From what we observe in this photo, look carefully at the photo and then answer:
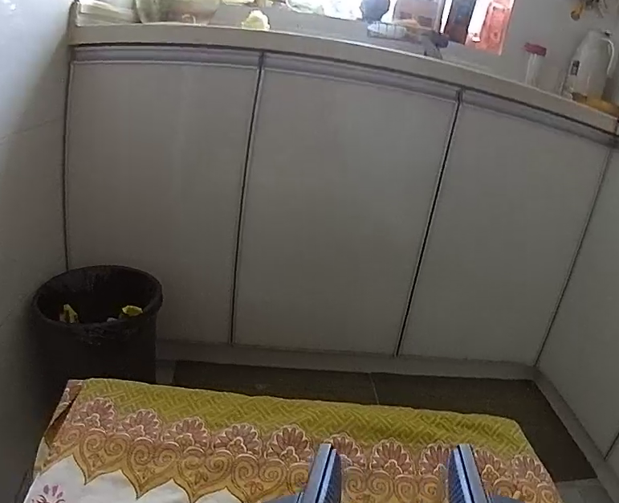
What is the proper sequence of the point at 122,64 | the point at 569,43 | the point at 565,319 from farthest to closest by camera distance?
1. the point at 569,43
2. the point at 565,319
3. the point at 122,64

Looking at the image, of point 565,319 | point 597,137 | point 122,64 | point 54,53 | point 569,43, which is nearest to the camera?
point 54,53

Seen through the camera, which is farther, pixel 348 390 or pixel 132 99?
pixel 348 390

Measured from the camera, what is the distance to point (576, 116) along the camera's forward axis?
961 mm

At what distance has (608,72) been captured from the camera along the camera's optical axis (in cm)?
130.9

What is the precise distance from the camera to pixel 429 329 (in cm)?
116.4

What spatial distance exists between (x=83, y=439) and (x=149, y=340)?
1.278ft

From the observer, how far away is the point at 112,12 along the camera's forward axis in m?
0.987

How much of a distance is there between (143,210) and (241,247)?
0.746 feet

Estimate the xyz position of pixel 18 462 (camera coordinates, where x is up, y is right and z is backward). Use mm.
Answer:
(-351, -562, -748)

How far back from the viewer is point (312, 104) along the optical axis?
0.951m

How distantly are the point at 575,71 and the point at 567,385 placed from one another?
0.997m

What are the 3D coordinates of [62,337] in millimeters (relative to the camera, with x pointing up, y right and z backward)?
(-124, -425, -759)

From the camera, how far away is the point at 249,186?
1.003 m

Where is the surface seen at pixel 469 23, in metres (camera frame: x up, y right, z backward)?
(0.735, 0.460, -1.387)

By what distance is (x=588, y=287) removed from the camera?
1.040 metres

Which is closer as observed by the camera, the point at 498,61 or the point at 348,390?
the point at 348,390

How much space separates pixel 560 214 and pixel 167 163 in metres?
0.881

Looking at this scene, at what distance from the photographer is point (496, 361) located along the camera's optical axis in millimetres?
1218

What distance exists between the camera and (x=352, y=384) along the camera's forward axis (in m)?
1.175

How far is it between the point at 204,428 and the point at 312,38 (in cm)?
71.1

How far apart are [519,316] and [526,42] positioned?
0.906 metres
